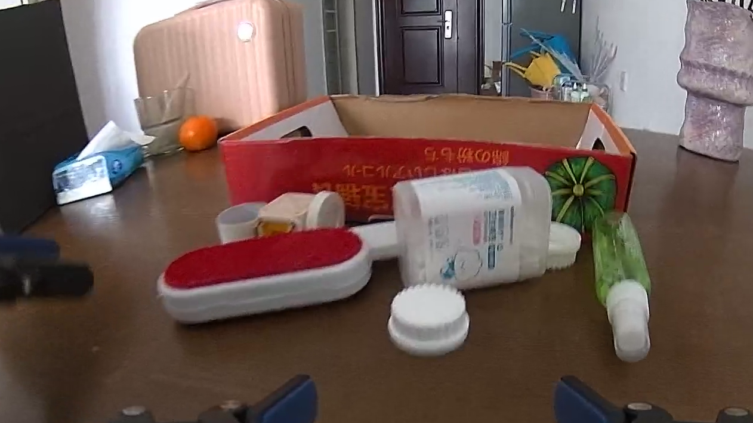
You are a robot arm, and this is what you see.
Question: An arrow drawn on the photo from the white cap at pixel (427, 320) to the green spray bottle at pixel (622, 273) points which way horizontally, left or right?
Answer: right

Question: If a bug swapped left and right in a detector, which object would it wrongly call the left one, the green spray bottle at pixel (622, 273) or the white cap at pixel (427, 320)?
Answer: the green spray bottle

Question: Cropping in from just one edge, from which edge, bottom or top, would the beige block at pixel (284, 215) survive longer than the white cap at pixel (427, 320)?
Answer: bottom

Question: In a top-to-bottom list of what's in the photo, would the white cap at pixel (427, 320) be placed ahead of the beige block at pixel (284, 215)?
Answer: no

